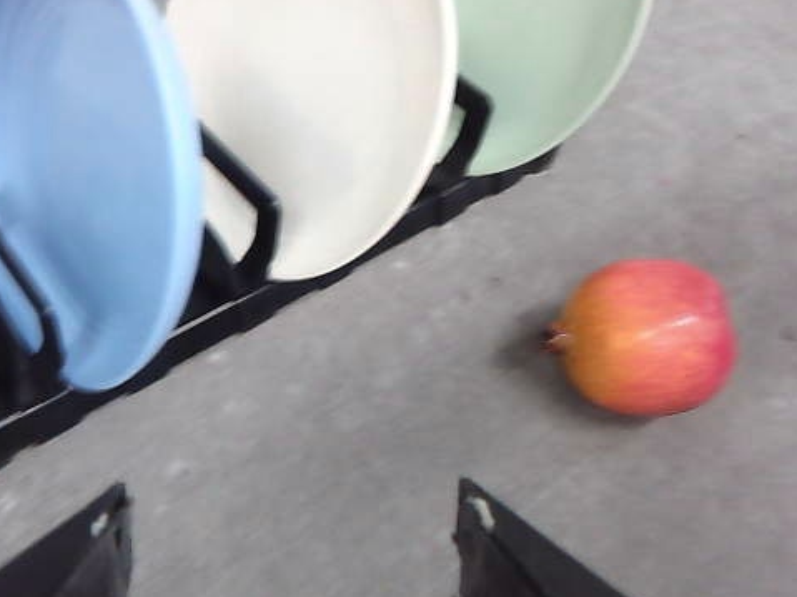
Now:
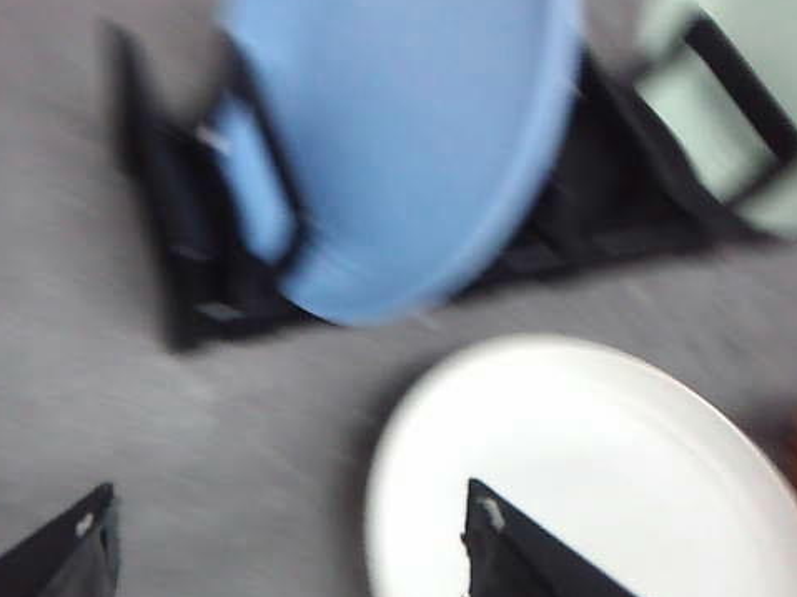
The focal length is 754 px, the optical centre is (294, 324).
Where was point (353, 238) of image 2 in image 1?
[105, 311]
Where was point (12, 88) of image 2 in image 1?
out of view
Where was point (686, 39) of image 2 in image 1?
hidden
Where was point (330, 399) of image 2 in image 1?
[139, 461]
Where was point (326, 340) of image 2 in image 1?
[124, 408]
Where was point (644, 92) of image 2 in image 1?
hidden
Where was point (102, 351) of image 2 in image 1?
out of view
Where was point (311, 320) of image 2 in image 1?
[101, 396]
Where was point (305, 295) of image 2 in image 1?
[77, 376]
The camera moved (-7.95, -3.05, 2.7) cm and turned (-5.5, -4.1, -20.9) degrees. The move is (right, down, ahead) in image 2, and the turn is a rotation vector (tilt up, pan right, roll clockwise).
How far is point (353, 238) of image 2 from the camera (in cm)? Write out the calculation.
In image 1: (105, 311)
Lens distortion: small
Corrected for the turn = (105, 311) rotated by (5.5, 4.1, 20.9) degrees = (189, 184)
Disparity in x = 189 − 353 = -164 px
Pixels from centre = 189 − 294 = -105 px
Depth = (focal length × move right − pixels from centre × move ahead) ÷ disparity = (754 × (-7.95) − (-105) × 2.7) ÷ (-164) = (-5994.3 − (-283.5)) ÷ (-164) = -5710.8 ÷ (-164) = 34.8 cm
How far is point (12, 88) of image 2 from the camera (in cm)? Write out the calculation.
In image 1: out of view, so can't triangulate
Depth by eye ≈ 41.0 cm
